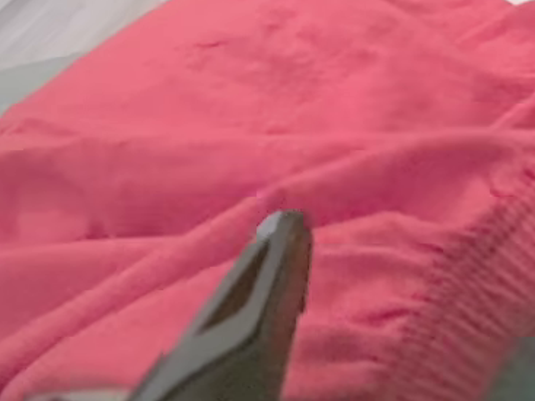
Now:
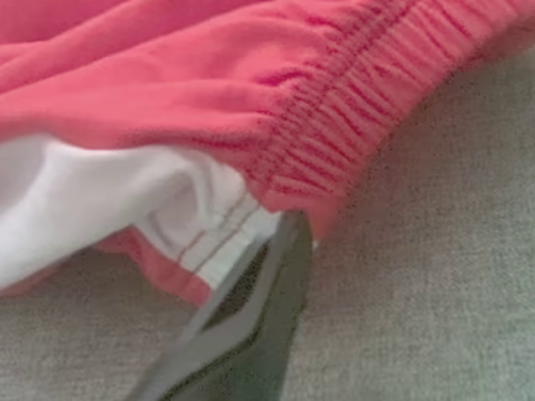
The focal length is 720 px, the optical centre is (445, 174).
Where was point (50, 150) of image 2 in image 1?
out of view
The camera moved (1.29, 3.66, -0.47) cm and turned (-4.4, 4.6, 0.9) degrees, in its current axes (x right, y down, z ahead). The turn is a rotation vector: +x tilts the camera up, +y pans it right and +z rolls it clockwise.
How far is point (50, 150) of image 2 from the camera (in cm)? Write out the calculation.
Same point in image 1: out of view, so can't triangulate
Depth by eye ≈ 12.6 cm
